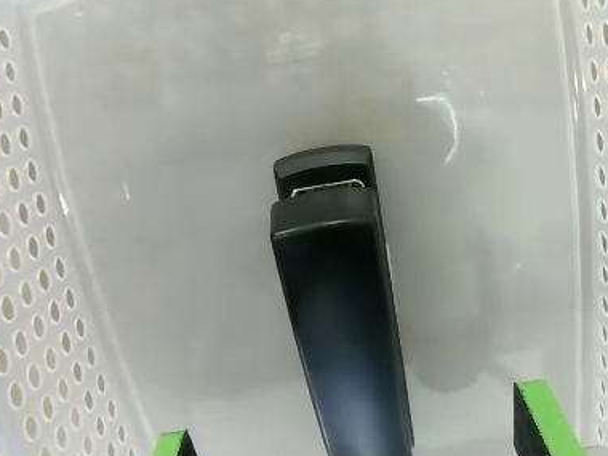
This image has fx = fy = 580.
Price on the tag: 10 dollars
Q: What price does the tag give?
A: 10 dollars
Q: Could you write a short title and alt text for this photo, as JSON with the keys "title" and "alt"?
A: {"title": "Stapler in a White Bin", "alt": "A black stapler lying in a white plastic bin with perforated sides, with green-tipped gripper fingers at the bottom edge."}
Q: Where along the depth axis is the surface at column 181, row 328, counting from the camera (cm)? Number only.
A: 21.2
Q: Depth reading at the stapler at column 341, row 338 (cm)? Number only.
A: 15.9
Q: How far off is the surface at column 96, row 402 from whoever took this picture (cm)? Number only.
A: 20.2
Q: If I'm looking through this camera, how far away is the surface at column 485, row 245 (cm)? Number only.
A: 19.7
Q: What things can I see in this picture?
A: black stapler, white perforated bin, green-tipped gripper fingers
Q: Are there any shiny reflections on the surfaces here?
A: yes, a few soft glints
